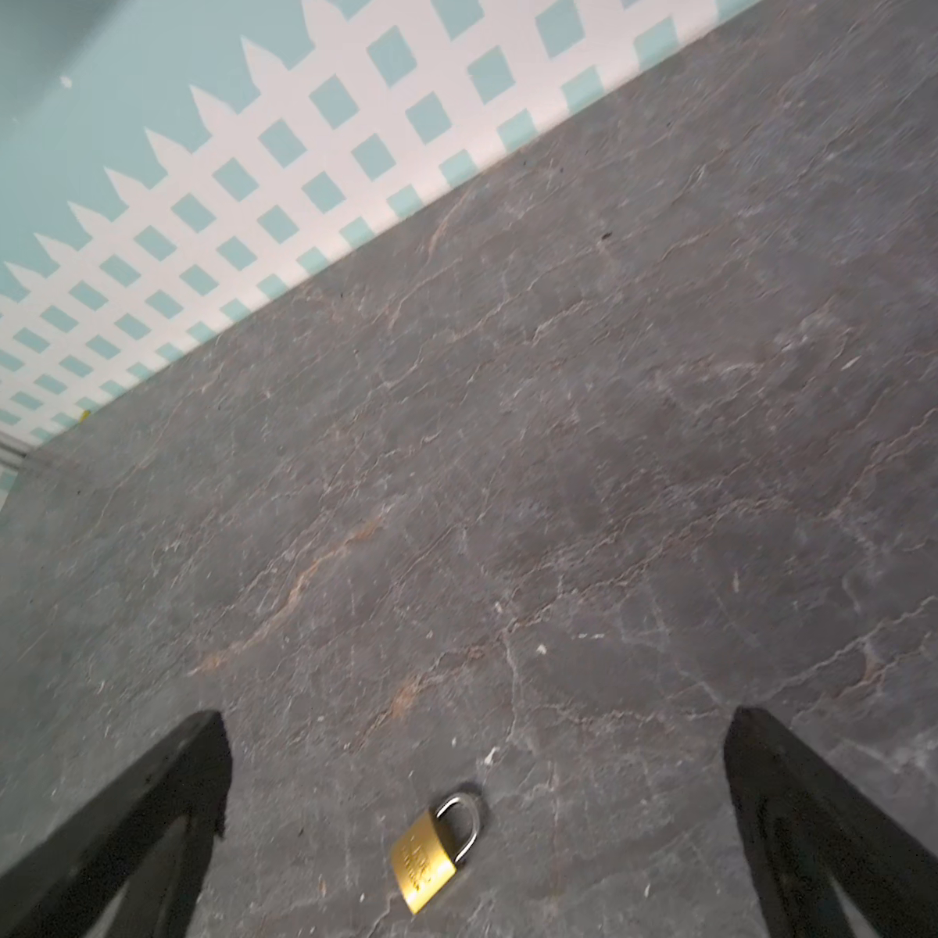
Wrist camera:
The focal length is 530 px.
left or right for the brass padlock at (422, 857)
left
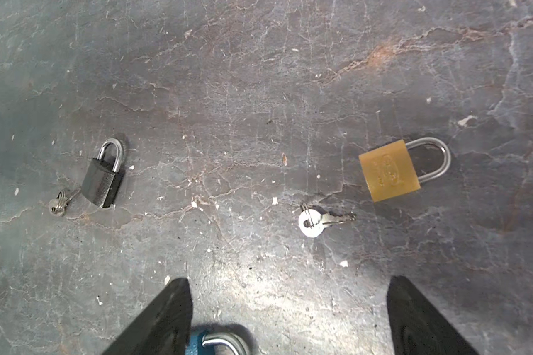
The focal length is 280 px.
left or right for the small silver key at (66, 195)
left
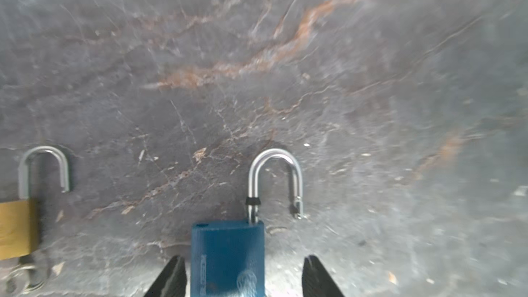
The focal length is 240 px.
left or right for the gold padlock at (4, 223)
left
